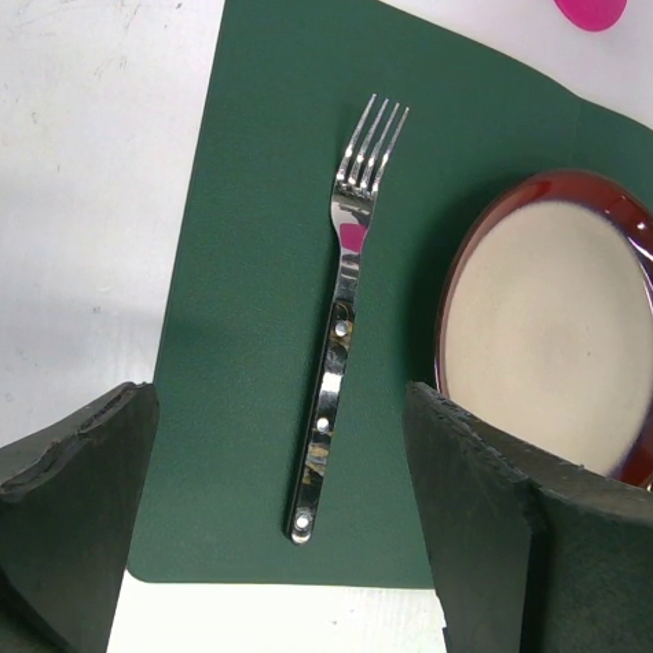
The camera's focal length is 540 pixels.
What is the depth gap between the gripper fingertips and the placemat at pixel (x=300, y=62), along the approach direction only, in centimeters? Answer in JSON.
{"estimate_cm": 18.3}
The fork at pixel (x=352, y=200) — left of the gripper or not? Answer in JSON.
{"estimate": false}
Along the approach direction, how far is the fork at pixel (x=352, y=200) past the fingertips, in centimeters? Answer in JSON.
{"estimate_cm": 13.8}
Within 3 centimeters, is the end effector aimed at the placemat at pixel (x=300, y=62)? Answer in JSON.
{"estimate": true}
